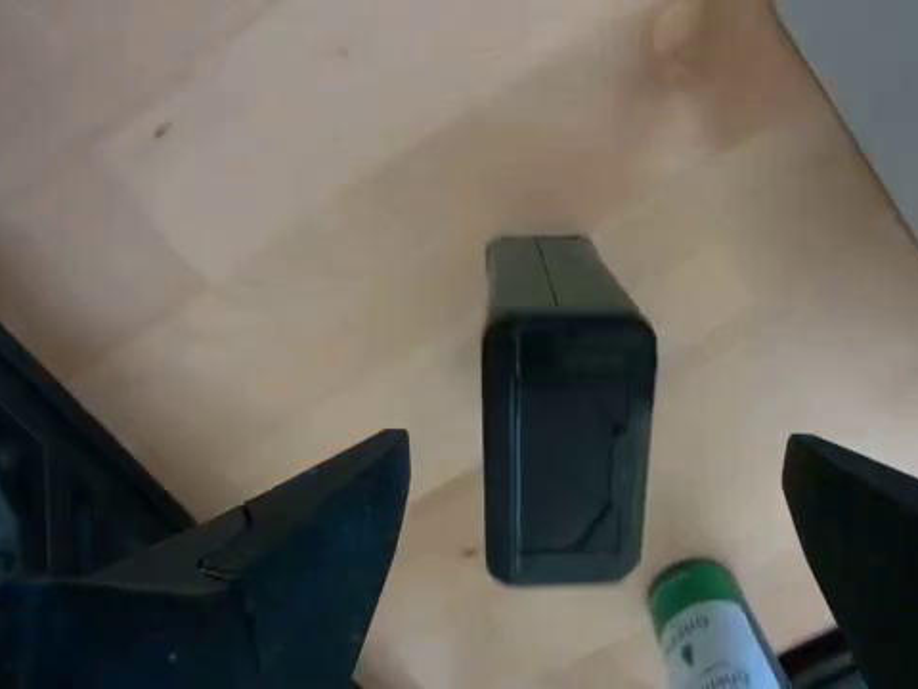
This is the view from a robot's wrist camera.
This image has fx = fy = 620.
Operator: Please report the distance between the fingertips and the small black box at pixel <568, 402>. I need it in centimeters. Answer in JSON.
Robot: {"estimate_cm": 1.1}
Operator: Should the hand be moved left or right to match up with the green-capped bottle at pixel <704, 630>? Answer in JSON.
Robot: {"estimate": "right"}
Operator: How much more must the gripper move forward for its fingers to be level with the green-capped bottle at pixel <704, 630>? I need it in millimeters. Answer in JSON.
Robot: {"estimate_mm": 65}
